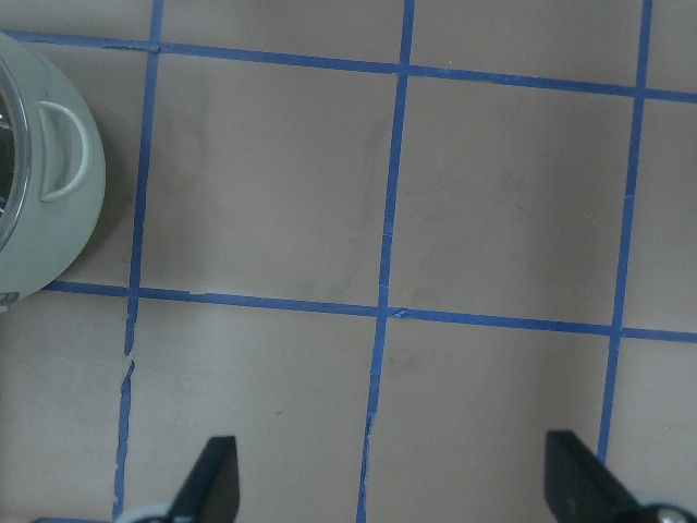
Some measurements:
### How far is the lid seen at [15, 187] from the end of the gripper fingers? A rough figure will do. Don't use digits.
thirty-five centimetres

